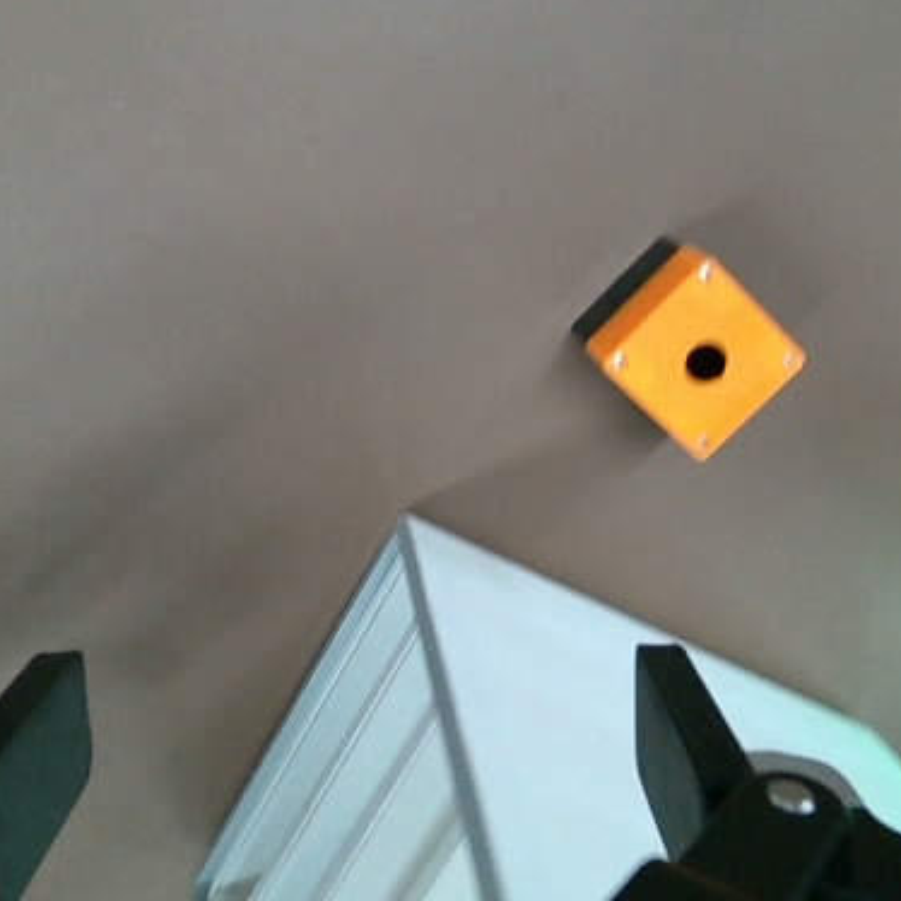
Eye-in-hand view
What would you say the width of the orange-capped switch is? (Unit: metres) 0.098
For this image, determine the depth of the orange-capped switch. (Unit: metres) 0.449
